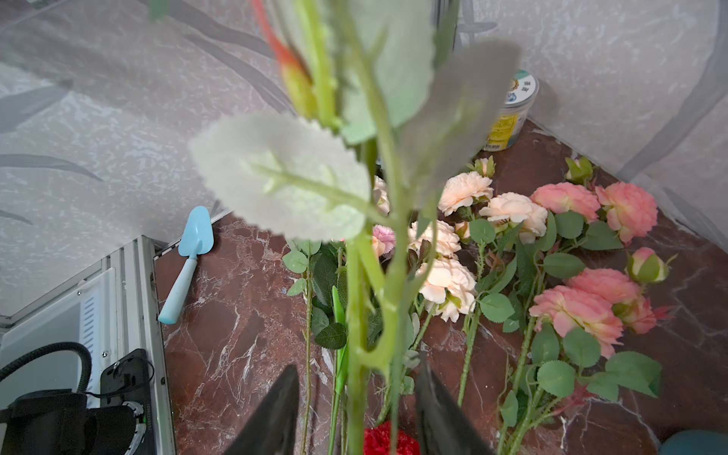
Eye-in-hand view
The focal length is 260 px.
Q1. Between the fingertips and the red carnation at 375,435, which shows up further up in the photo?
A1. the fingertips

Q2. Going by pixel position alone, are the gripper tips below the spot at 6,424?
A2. no

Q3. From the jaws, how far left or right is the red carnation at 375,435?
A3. right 2.1 cm

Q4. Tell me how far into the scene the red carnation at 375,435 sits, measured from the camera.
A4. 27.8 cm

